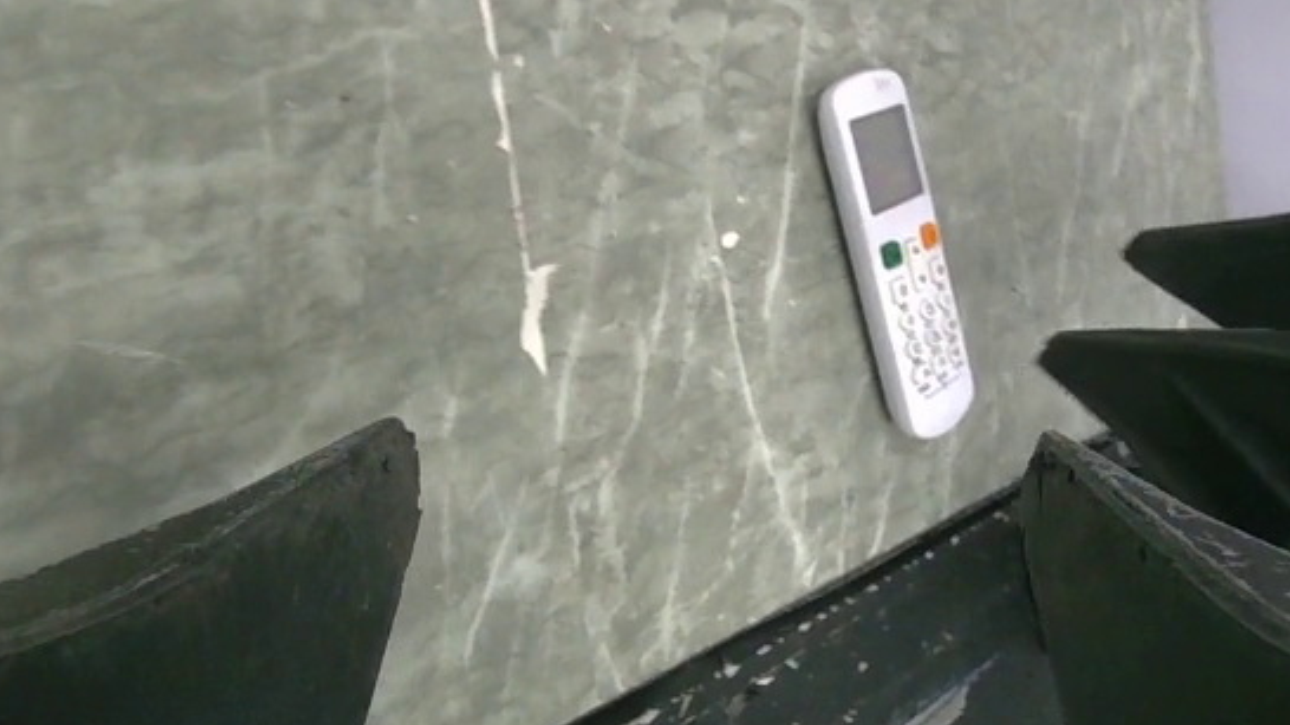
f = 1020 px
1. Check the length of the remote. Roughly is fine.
Approx. 6 inches.
